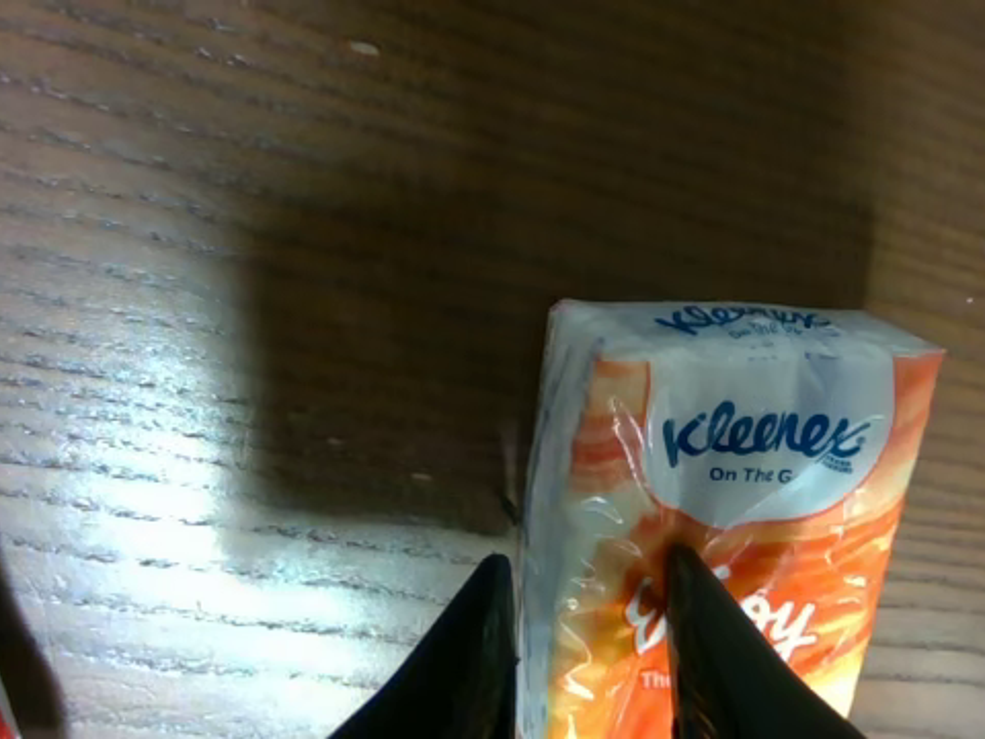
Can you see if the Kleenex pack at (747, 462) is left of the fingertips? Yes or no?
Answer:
no
